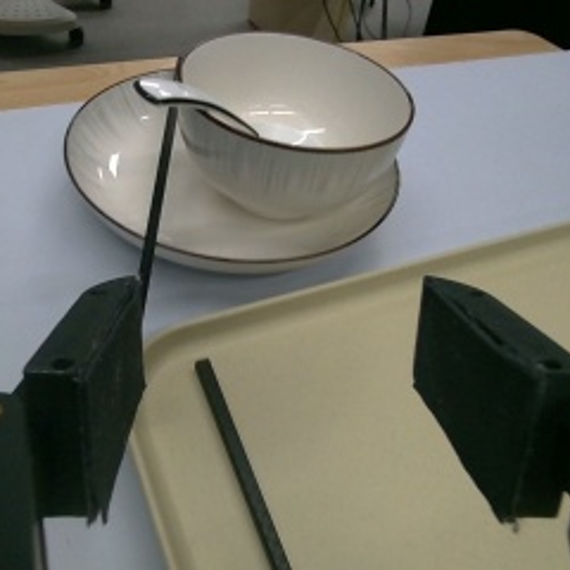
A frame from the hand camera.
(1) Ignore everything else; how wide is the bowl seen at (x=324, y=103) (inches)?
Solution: 4.3 in.
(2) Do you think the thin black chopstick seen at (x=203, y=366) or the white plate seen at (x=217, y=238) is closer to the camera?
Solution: The thin black chopstick.
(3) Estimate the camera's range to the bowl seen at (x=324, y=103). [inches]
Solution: 11.3 in.
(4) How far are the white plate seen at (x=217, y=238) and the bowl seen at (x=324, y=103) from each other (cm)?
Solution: 10.1 cm.
